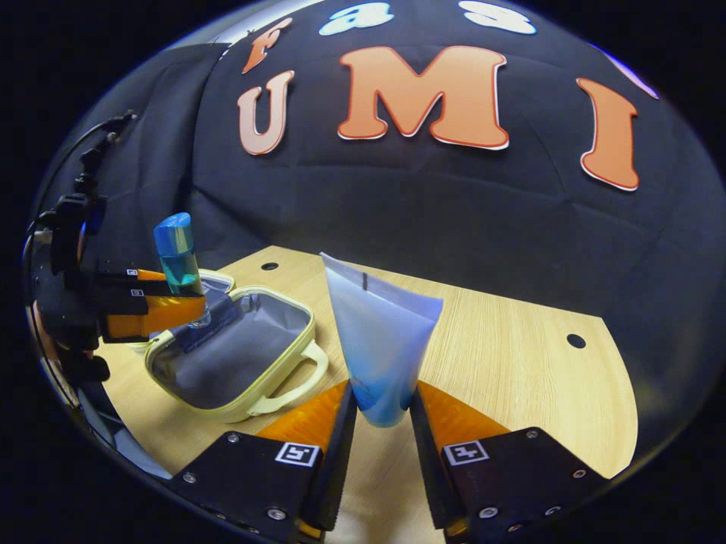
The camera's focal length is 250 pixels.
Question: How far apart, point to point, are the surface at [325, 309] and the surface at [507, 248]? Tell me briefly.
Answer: Somewhere around 418 mm.

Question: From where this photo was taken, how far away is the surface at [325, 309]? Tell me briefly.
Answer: 505 mm, roughly.

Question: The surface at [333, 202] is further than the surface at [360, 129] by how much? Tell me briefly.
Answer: 144 mm behind.

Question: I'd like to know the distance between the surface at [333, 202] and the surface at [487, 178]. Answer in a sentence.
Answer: The distance is about 367 mm.

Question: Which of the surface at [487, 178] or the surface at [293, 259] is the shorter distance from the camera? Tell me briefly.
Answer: The surface at [487, 178], by the look of it.

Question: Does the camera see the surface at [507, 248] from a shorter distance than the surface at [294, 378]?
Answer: No

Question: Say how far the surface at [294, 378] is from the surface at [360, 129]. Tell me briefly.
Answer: Roughly 551 mm.

